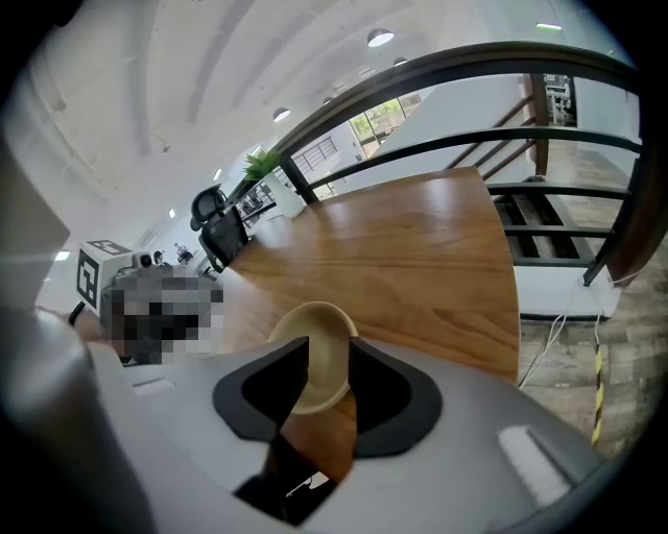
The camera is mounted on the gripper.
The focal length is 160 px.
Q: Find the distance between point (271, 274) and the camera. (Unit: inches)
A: about 17 inches
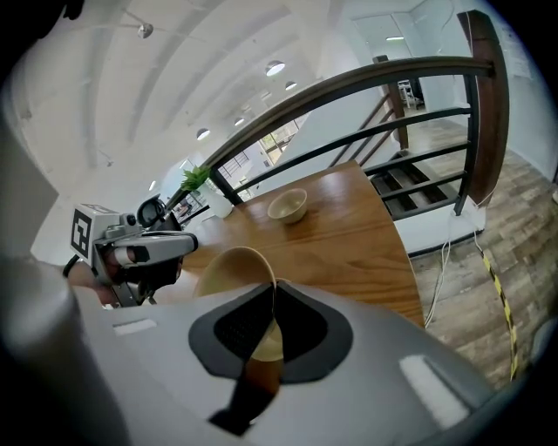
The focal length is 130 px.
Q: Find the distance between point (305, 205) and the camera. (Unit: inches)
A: about 13 inches
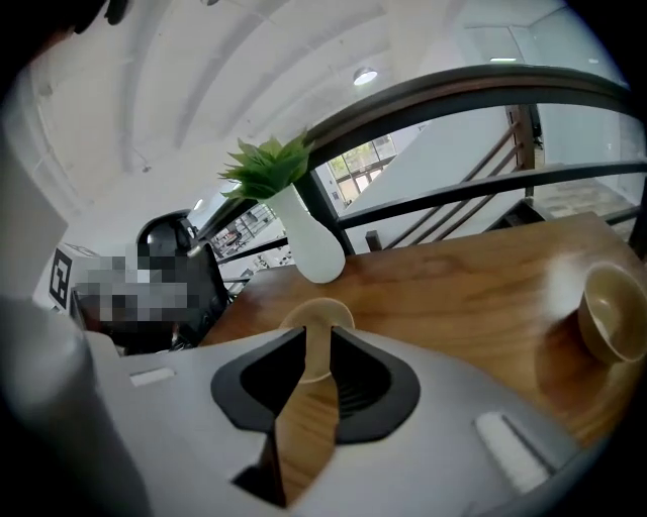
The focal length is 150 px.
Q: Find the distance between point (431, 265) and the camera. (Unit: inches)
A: about 9 inches
